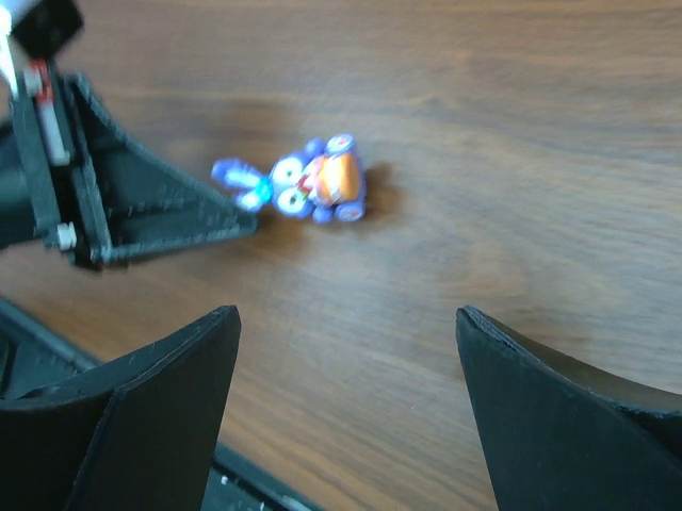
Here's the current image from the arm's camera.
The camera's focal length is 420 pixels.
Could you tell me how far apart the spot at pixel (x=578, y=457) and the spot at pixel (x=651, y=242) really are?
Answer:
16.4 centimeters
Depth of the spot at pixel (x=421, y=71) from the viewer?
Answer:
24.3 centimeters
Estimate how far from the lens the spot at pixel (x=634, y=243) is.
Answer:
19.3 centimeters
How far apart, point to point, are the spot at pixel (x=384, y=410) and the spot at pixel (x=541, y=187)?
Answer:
15.0 centimeters
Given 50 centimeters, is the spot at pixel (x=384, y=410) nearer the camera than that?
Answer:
yes
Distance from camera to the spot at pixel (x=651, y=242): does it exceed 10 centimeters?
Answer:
yes
